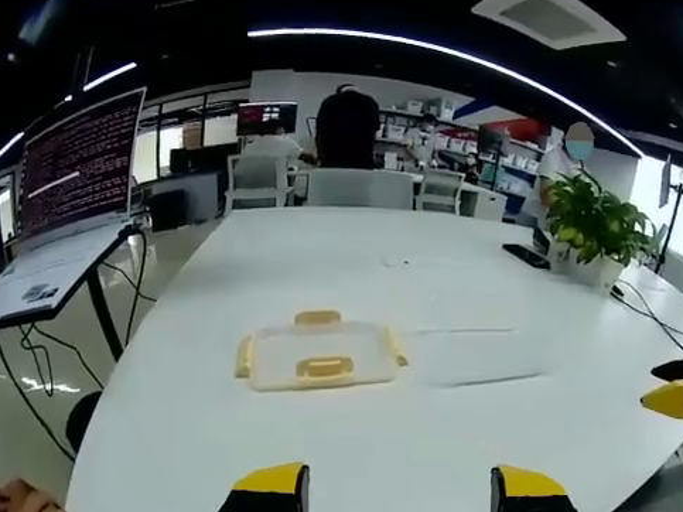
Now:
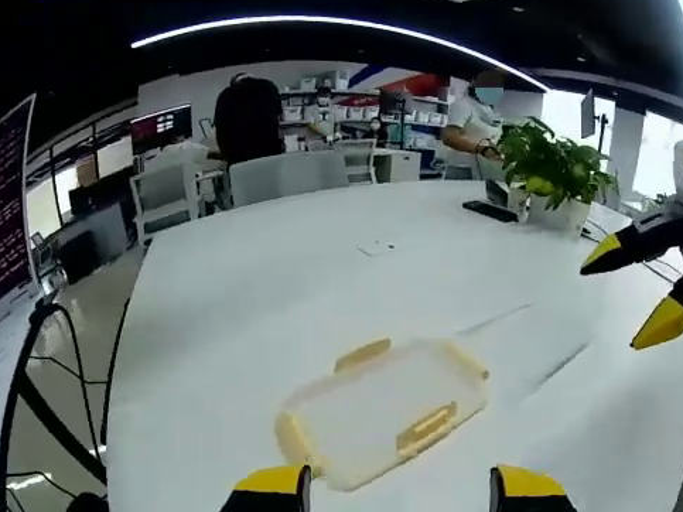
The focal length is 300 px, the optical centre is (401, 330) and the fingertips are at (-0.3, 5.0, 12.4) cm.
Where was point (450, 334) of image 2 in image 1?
[404, 328]
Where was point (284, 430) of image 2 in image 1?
[243, 347]
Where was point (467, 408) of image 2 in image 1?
[370, 374]
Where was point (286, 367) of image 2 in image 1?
[270, 315]
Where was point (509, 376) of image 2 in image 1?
[429, 370]
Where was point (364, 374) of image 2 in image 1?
[315, 333]
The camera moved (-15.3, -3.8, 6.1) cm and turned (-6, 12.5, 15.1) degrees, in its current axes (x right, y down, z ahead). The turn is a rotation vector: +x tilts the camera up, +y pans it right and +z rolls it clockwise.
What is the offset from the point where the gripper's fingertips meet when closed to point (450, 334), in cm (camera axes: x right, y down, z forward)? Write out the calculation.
Same point in image 1: (404, 328)
Lens distortion: small
With the camera's turn undone = (404, 328) rotated by (6, -12.5, -15.1) degrees = (333, 304)
Shift in x = 333 - 450 = -117 px
Pixels from centre = 333 - 401 = -68 px
Depth = (focal length × move right - pixels from centre × move ahead) / shift = (300 × (-15.3) - (-68) × 6.1) / (-117) = (-4590 - (-414.8)) / (-117) = -4175.2 / (-117) = 35.7 cm
Right of the camera = (x - centre x) × depth / focal length = (450 - 401) × 35.7 / 300 = 5.8 cm
Down from the camera = (y - centre y) × depth / focal length = (334 - 330) × 35.7 / 300 = 0.5 cm
From the fingertips = (right, down, depth) - fingertips = (5.8, 0.5, 35.7) - (-0.3, 5.0, 12.4) = (6.1, -4.5, 23.3) cm
Would the fingertips close on that exact spot? no
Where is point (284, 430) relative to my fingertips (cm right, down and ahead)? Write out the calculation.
Same point in image 1: (243, 347)
Lens distortion: too large to triangulate
Depth ≈ 23.5 cm
Right of the camera ≈ -10.0 cm
Down from the camera ≈ 8.6 cm
From the fingertips = (right, down, depth) - fingertips = (-10.0, 8.6, 23.5) - (-0.3, 5.0, 12.4) = (-9.7, 3.6, 11.1) cm
Would the fingertips close on that exact spot? no
